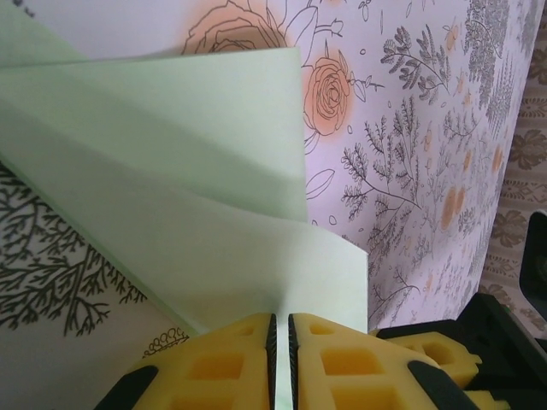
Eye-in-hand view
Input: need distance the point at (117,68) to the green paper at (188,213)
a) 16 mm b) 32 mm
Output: b) 32 mm
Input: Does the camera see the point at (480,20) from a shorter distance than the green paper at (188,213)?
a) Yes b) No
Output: b) No
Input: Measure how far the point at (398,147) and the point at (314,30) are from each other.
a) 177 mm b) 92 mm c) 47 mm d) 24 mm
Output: b) 92 mm
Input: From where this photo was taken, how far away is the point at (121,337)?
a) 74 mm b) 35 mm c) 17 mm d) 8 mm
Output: a) 74 mm
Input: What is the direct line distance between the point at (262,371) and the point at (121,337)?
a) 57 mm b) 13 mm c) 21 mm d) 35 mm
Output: d) 35 mm
